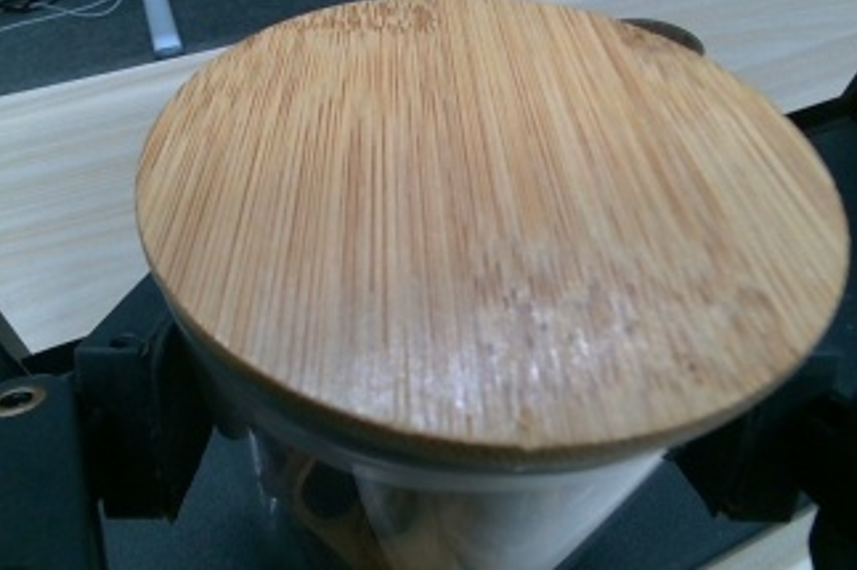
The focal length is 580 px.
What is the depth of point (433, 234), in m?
0.044
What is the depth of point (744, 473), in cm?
7.0
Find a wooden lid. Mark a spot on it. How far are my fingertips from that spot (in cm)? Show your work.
Where the fingertips would meet: pixel (420, 290), depth: about 11.4 cm
Wooden lid: pixel (494, 231), depth: about 4.4 cm
Forward = object depth - fingertip depth = 4.4 - 11.4 = -7.0 cm
Right of the fingertips: about 0.0 cm
Down from the fingertips: about -0.9 cm
Distance = sqrt(forward^2 + right^2 + down^2) = sqrt((-7.0)^2 + 0.0^2 + (-0.9)^2) = 7.1 cm
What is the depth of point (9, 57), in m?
1.458
